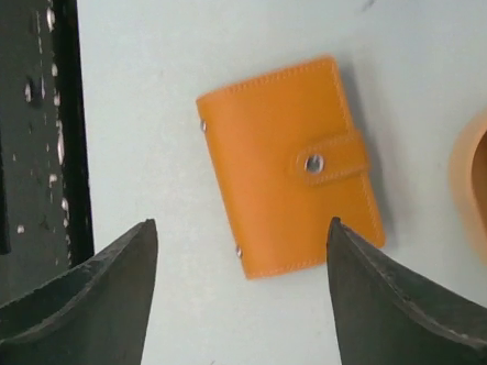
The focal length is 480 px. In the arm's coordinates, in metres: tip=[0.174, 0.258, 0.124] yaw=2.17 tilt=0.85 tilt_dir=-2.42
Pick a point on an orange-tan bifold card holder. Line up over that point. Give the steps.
Orange-tan bifold card holder: at (288, 155)
Where the gripper would land: (268, 201)
Gap right in the image ≈ 0.010 m
Gap up in the image ≈ 0.023 m
Image right, in the arm's axes = (cos(yaw), sin(yaw)) = (cos(2.17), sin(2.17)) = (-0.564, 0.826)
Image up, in the arm's axes = (-sin(yaw), cos(yaw)) = (-0.826, -0.564)
Move = gap right × image right + gap up × image up = 0.010 × (-0.564, 0.826) + 0.023 × (-0.826, -0.564) = (-0.025, -0.005) m
Target = tip + move = (0.174, 0.258) + (-0.025, -0.005) = (0.149, 0.253) m
Length of the move = √((-0.025)² + (-0.005)²) = 0.025 m
Lined up before the move (within 0.02 m)? 0.025 ≥ 0.02, so no
